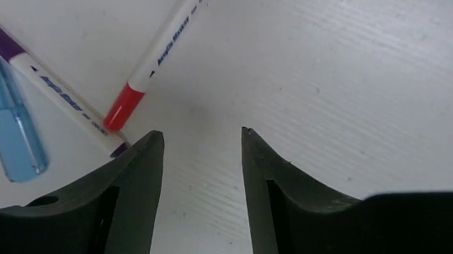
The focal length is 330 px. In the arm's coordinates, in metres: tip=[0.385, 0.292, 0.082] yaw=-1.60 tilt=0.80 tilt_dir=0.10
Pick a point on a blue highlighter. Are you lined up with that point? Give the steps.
Blue highlighter: pixel (23, 157)
Spot straight below the gripper: (216, 118)
Gap right in the image: about -0.120 m
Gap up in the image: about -0.025 m
Image right, in the arm's axes = (cos(yaw), sin(yaw)) = (cos(-1.60), sin(-1.60)) = (-0.029, -1.000)
Image up, in the arm's axes = (-sin(yaw), cos(yaw)) = (1.000, -0.029)
Move = gap right * image right + gap up * image up = -0.120 * (-0.029, -1.000) + (-0.025) * (1.000, -0.029) = (-0.022, 0.121) m
Goal = tip + move = (0.385, 0.292) + (-0.022, 0.121) = (0.363, 0.413) m
Distance to move = sqrt((-0.022)^2 + 0.121^2) = 0.123 m
Lined up (within 0.02 m)? 0.123 >= 0.02, so no
